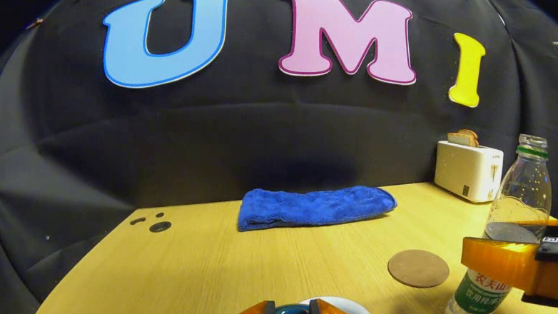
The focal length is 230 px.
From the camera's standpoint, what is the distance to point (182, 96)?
1.506 feet

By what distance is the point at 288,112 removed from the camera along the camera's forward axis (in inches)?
20.06

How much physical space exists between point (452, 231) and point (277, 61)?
1.774ft

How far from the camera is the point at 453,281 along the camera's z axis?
0.192m

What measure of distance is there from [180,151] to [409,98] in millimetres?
599

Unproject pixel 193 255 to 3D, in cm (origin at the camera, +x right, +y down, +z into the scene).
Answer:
(-14.9, 18.4, 33.3)

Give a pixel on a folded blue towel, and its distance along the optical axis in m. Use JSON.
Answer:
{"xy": [317, 205], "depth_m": 0.499}

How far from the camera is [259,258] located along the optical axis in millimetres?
317

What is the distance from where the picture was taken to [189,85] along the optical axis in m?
0.453

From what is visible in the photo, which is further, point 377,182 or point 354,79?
point 377,182

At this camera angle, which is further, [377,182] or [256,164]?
[377,182]

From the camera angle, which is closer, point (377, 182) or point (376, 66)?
point (376, 66)

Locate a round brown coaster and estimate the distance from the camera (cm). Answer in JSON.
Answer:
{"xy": [418, 268], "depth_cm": 23.7}

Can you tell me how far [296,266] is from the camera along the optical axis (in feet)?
0.948

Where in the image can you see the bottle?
(524,180)

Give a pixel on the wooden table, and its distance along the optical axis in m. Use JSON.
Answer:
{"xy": [200, 272], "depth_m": 0.279}

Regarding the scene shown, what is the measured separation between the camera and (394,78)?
19.48 inches

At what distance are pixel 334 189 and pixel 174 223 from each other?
1.388ft

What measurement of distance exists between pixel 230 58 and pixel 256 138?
8.64 inches

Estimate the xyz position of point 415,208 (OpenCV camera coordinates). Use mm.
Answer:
(320, 123, 447)

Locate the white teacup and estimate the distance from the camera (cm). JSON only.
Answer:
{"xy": [350, 306], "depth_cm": 14.6}

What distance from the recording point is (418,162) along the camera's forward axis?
0.590m
